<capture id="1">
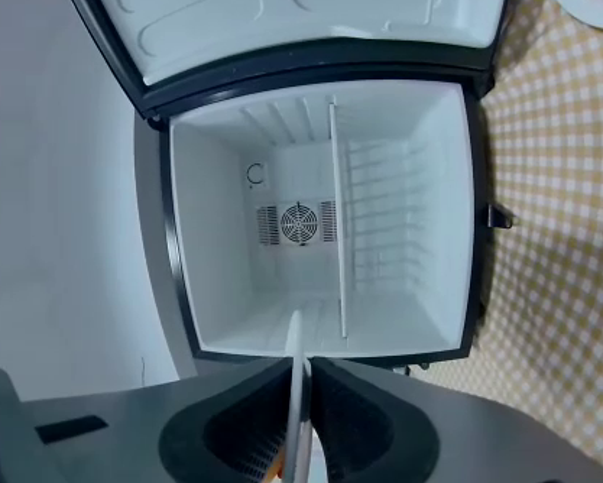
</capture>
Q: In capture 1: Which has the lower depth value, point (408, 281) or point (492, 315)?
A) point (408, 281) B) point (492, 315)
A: B) point (492, 315)
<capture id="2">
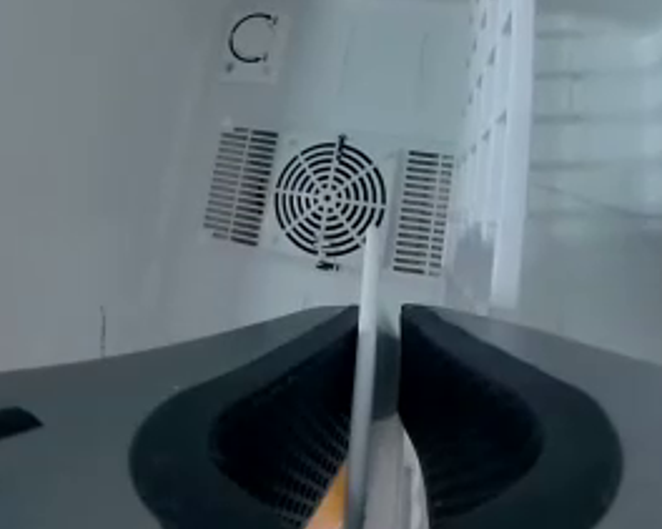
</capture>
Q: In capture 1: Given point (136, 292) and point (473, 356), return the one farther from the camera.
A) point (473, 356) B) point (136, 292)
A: B) point (136, 292)
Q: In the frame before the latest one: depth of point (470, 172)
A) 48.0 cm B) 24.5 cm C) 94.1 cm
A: B) 24.5 cm
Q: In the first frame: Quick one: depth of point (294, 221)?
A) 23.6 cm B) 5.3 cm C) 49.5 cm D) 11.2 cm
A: C) 49.5 cm
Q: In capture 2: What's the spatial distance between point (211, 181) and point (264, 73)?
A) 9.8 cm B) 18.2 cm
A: A) 9.8 cm
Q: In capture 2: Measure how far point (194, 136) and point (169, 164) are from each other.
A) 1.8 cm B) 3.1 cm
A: B) 3.1 cm
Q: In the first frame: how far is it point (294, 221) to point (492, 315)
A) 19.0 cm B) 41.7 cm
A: B) 41.7 cm
